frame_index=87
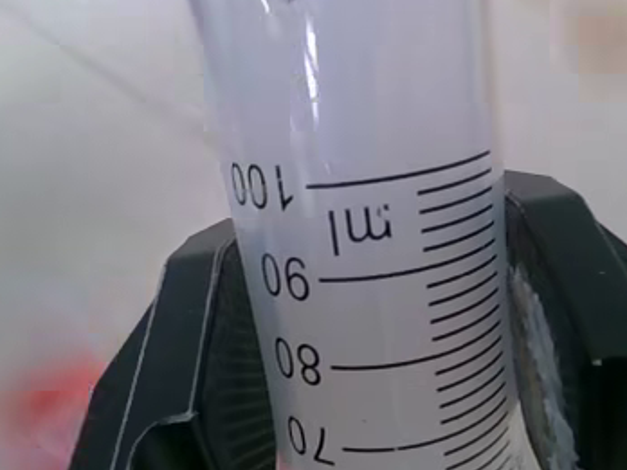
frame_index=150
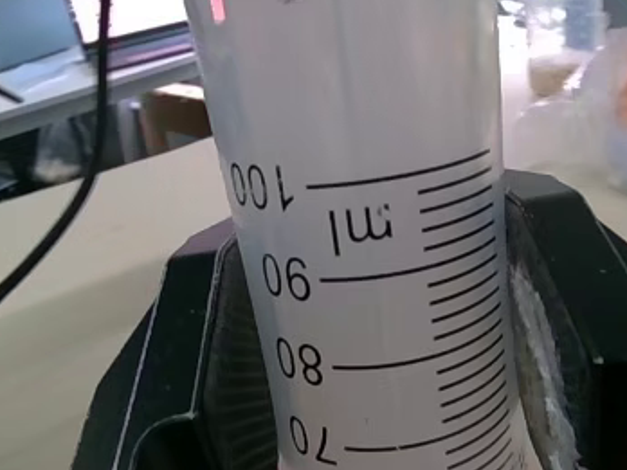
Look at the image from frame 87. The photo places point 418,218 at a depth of 73 mm.
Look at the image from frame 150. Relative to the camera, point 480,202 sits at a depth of 77 mm.
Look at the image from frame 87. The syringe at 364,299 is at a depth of 75 mm.
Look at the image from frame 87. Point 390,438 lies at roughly 82 mm from the camera.
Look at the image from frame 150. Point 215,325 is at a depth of 72 mm.
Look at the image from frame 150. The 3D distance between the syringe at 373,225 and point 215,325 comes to 19 mm.
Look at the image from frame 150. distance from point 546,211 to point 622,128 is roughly 382 mm
